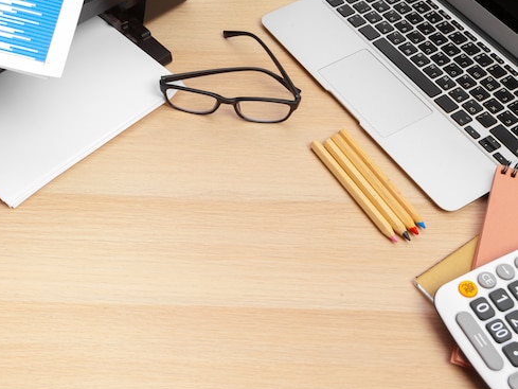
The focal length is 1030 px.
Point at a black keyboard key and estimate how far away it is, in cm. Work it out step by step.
Pixel: (407, 67)
Edge pixels: (376, 40), (436, 94)
Apparent span = sqrt((436 - 376)**2 + (94 - 40)**2) = 81 px
True span ~ 8.4 cm
Distance from the camera = focal length * true span / apparent span = 1030 * 8.4 / 81 = 106.8 cm
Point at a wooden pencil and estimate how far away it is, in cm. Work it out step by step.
Pixel: (354, 191)
Edge pixels: (313, 141), (396, 242)
Apparent span = sqrt((396 - 313)**2 + (242 - 141)**2) = 131 px
True span ~ 12.7 cm
Distance from the camera = focal length * true span / apparent span = 1030 * 12.7 / 131 = 99.9 cm
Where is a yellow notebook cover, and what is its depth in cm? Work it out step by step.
Pixel: (447, 269)
Edge pixels: (421, 290), (478, 239)
Apparent span = sqrt((478 - 421)**2 + (290 - 239)**2) = 76 px
True span ~ 7.2 cm
Distance from the camera = focal length * true span / apparent span = 1030 * 7.2 / 76 = 97.6 cm
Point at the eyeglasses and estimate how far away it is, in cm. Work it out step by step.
Pixel: (238, 103)
Edge pixels: (161, 89), (300, 95)
Apparent span = sqrt((300 - 161)**2 + (95 - 89)**2) = 139 px
True span ~ 14.2 cm
Distance from the camera = focal length * true span / apparent span = 1030 * 14.2 / 139 = 105.2 cm
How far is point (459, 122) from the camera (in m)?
1.035
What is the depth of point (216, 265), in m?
0.947
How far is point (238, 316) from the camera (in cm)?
92.2
